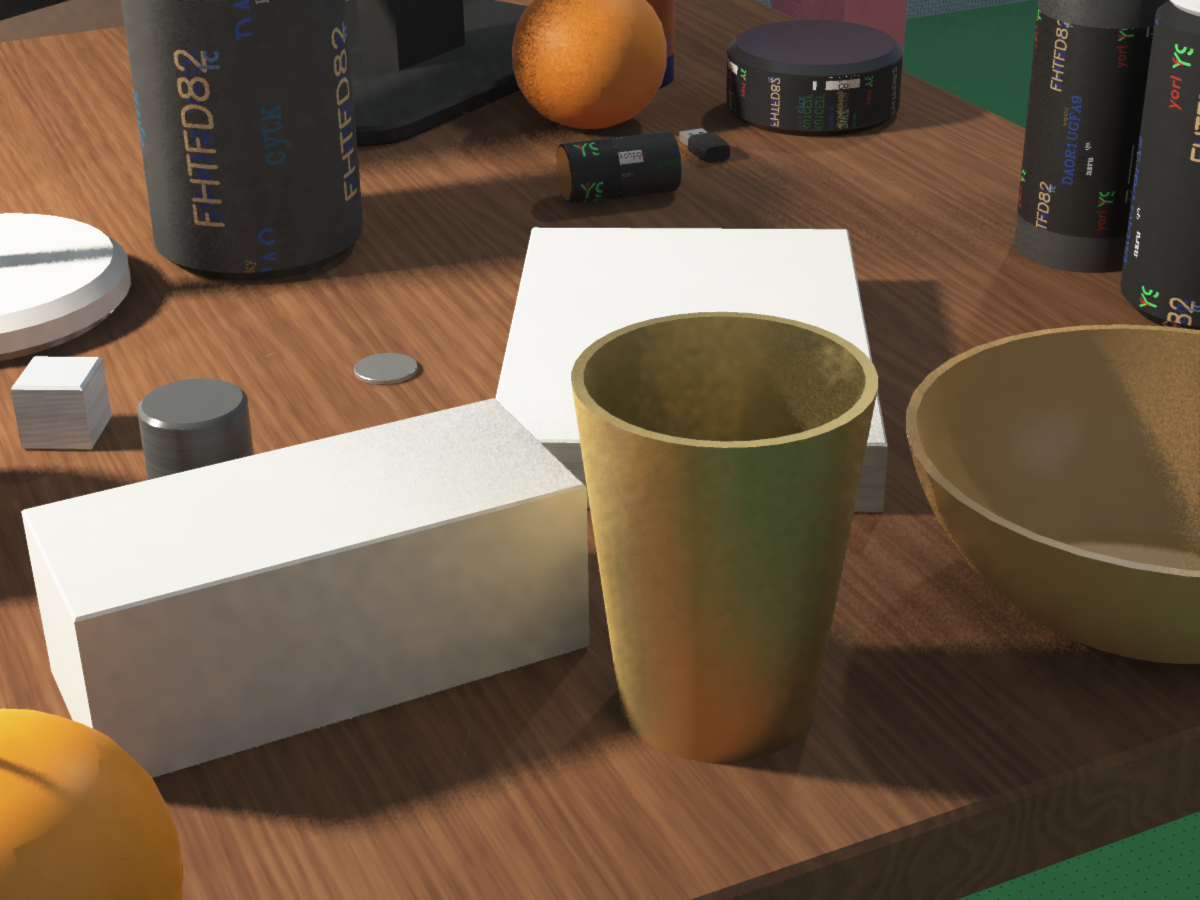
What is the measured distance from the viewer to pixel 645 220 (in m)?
0.795

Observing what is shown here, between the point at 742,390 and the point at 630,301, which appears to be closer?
the point at 742,390

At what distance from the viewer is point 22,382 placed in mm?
611

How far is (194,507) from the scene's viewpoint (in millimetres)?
482

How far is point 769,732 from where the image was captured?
46.7 centimetres

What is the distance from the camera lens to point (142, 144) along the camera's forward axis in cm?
73.6

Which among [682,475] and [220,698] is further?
[220,698]

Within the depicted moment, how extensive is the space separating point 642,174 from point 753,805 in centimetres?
40.8

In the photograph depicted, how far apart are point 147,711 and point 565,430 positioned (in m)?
0.170

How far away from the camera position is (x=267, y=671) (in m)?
0.468

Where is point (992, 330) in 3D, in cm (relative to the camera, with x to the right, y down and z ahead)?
(14.6, -4.5, 69.3)

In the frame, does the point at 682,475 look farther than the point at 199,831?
No

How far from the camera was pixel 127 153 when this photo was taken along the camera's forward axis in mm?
879

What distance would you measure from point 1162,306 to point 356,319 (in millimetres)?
301

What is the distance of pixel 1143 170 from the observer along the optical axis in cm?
67.7

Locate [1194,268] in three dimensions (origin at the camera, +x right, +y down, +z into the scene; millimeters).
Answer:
(214, -65, 670)

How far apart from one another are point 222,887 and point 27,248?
0.374 m
